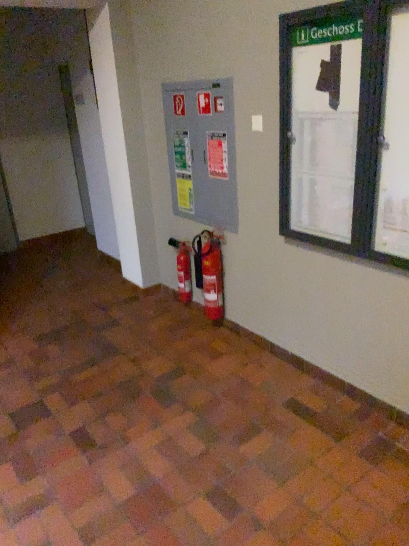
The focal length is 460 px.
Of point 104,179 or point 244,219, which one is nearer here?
point 244,219

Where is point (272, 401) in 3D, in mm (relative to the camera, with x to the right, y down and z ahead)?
(397, 769, 2619)

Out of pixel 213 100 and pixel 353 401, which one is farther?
pixel 213 100

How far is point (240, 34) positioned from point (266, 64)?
0.27 meters

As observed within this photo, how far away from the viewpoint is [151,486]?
2.12 metres

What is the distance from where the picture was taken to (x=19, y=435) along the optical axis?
2500mm

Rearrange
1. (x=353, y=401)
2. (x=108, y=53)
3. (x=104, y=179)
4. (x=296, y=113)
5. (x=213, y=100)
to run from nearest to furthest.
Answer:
1. (x=296, y=113)
2. (x=353, y=401)
3. (x=213, y=100)
4. (x=108, y=53)
5. (x=104, y=179)

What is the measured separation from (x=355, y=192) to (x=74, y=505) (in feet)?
6.37

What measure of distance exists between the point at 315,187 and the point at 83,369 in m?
1.89

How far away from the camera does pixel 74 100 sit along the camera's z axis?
4.63 metres

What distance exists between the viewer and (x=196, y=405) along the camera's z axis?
2635 mm

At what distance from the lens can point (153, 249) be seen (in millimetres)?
3986

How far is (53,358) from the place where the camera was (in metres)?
3.21

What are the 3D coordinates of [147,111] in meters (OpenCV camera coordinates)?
(-0.44, -1.22, 3.56)

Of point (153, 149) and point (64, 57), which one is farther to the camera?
point (64, 57)

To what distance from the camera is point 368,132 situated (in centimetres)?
205

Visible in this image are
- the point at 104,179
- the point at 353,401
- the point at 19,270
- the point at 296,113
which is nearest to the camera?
the point at 296,113

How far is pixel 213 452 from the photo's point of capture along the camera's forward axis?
2.29 meters

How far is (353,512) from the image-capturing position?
1916mm

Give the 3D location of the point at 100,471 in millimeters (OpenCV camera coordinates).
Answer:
(-504, 993, 2219)

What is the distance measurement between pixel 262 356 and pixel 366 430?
87 cm

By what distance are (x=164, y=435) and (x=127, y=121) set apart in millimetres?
2424

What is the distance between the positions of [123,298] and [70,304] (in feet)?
1.54
